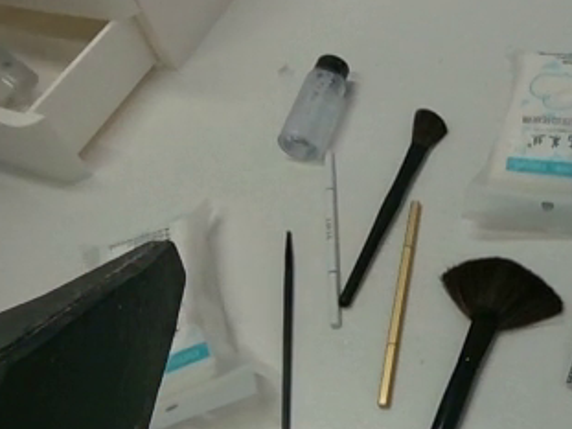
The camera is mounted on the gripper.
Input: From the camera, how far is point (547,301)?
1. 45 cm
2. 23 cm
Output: 1
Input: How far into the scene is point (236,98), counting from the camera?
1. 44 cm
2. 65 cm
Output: 2
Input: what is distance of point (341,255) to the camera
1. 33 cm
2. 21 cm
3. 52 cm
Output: 3
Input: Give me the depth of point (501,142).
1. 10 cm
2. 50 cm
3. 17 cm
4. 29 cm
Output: 2
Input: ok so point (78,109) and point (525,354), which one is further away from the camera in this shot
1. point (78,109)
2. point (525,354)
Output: 1
